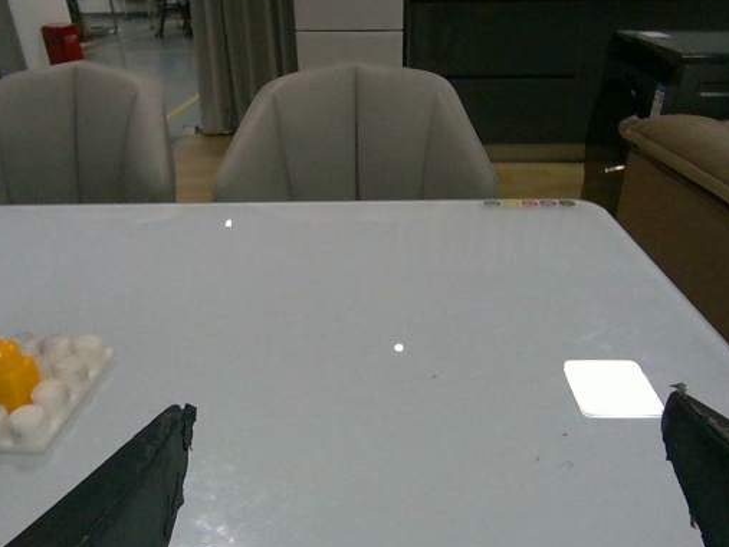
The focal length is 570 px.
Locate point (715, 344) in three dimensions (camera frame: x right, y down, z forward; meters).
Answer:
(0.345, 0.070, 0.563)

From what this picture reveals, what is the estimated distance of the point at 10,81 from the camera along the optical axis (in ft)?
3.517

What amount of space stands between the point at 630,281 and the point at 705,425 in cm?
64.1

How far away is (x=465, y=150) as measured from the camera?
3.189 feet

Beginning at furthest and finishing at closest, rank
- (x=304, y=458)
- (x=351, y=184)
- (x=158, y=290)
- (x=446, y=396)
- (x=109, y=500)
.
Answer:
(x=351, y=184) → (x=158, y=290) → (x=446, y=396) → (x=304, y=458) → (x=109, y=500)

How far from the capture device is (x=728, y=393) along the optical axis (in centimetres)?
50.1

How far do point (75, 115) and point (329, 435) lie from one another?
895 millimetres

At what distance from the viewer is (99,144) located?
1043mm

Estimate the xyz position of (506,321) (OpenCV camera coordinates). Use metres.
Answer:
(0.149, 0.051, 0.600)

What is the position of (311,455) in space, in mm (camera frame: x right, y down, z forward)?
(-41, 141, 440)

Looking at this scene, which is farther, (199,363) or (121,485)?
(199,363)

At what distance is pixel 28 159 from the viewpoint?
107.3 cm

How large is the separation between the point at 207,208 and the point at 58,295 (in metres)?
0.283

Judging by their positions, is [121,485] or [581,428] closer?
[121,485]

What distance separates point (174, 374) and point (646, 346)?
45.5cm

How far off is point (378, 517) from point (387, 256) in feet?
1.275

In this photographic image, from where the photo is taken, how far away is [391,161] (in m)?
1.018

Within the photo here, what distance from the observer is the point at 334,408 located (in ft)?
1.601

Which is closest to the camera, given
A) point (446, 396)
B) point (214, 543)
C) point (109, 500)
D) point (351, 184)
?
point (109, 500)

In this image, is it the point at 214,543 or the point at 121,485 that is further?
the point at 214,543

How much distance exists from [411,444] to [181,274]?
1.253 ft

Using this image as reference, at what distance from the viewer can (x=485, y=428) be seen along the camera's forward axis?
465mm

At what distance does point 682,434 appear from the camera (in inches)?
3.70
